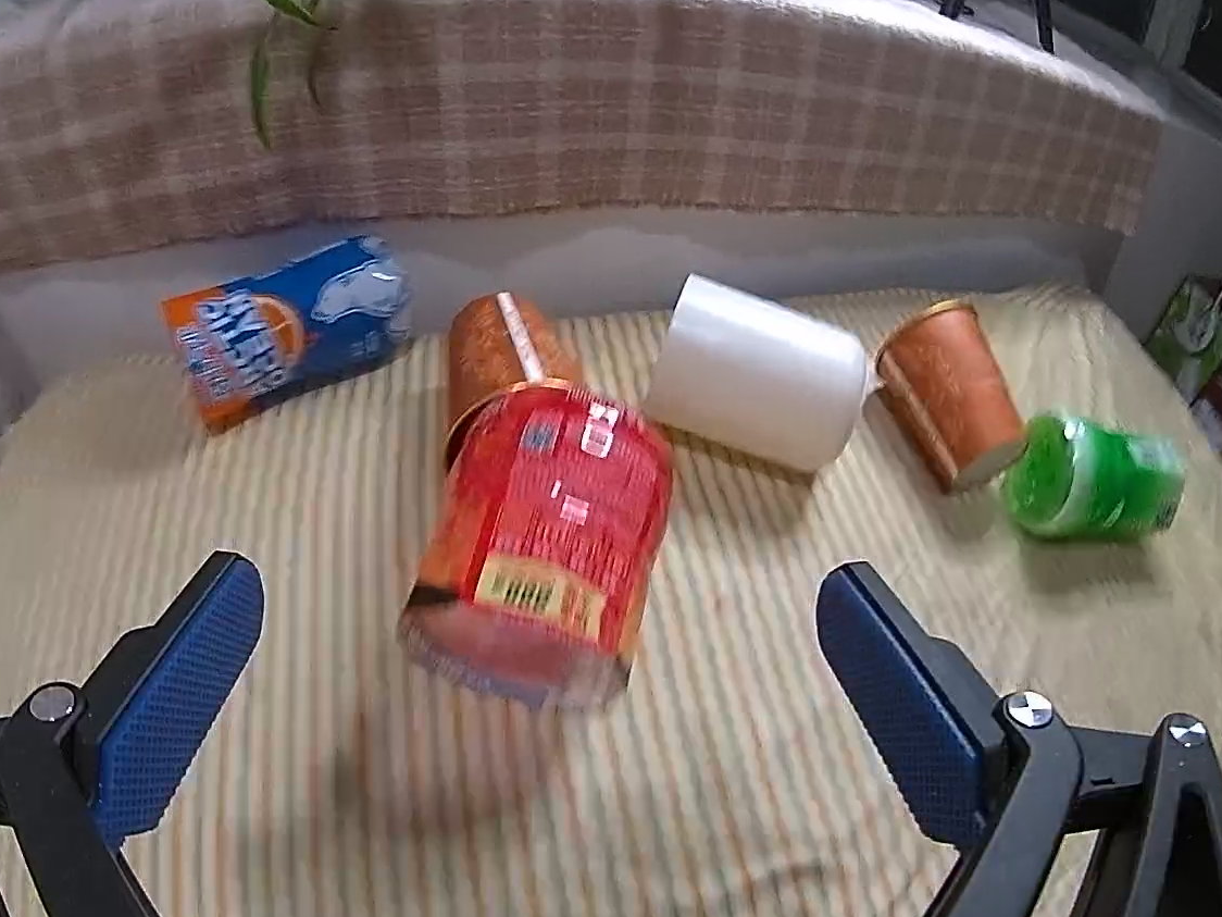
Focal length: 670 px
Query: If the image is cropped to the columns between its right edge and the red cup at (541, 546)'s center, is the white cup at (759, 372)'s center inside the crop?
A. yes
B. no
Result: A.
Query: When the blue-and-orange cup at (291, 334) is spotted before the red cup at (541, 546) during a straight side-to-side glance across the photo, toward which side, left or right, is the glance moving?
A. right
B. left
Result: A.
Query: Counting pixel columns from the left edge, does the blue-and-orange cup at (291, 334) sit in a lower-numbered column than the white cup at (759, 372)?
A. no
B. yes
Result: B.
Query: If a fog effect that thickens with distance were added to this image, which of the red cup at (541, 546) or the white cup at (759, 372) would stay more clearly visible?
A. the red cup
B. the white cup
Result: A.
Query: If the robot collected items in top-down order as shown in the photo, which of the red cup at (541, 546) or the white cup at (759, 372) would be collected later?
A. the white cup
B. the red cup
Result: B.
